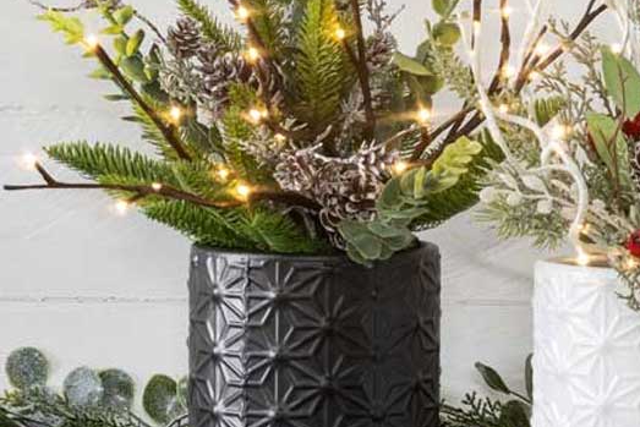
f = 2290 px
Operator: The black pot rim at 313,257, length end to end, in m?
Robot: 0.16 meters.
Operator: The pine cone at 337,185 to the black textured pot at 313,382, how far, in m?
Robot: 0.13 meters.
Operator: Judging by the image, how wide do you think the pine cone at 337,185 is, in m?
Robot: 0.05 meters.
